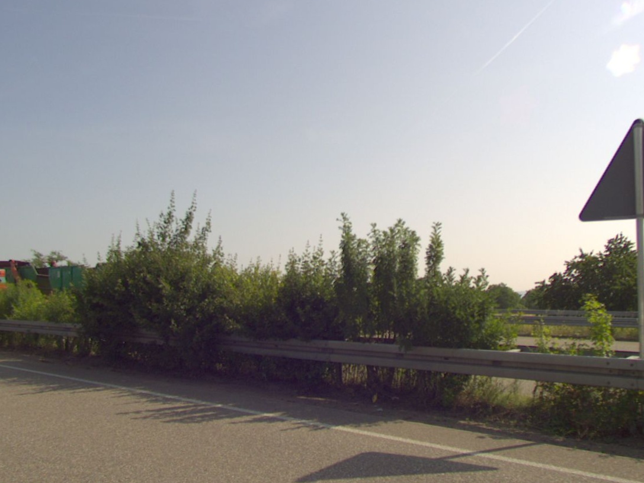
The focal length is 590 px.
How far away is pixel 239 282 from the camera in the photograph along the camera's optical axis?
1014 centimetres

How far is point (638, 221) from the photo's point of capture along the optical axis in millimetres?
6230

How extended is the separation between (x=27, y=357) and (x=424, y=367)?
36.0 feet

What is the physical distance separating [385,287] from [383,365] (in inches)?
42.2

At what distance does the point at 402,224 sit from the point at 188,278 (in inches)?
148

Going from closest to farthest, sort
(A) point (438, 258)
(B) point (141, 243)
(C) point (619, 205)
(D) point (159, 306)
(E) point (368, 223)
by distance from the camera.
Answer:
(C) point (619, 205), (A) point (438, 258), (E) point (368, 223), (D) point (159, 306), (B) point (141, 243)

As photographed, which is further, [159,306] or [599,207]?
[159,306]

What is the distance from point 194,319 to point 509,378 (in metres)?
5.32

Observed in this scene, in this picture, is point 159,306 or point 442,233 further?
point 159,306

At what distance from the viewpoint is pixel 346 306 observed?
26.7ft

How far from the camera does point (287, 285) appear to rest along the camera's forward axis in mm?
9397

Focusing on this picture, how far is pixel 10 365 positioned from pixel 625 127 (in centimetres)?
1189

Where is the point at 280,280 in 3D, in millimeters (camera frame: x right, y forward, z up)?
(-679, 9585, -610)

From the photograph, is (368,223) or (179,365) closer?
(368,223)

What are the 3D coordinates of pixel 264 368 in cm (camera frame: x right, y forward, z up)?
(-95, 961, -203)

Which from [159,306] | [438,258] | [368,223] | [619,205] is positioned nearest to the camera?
[619,205]

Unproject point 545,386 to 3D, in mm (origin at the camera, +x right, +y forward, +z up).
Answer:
(2644, 6953, -1673)

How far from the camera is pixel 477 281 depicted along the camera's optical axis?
763cm

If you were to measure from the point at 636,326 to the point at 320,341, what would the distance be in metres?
4.06

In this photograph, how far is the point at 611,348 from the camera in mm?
6343

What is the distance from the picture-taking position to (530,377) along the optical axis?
648 cm

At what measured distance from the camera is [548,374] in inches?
252

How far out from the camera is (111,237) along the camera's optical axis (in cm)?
1343
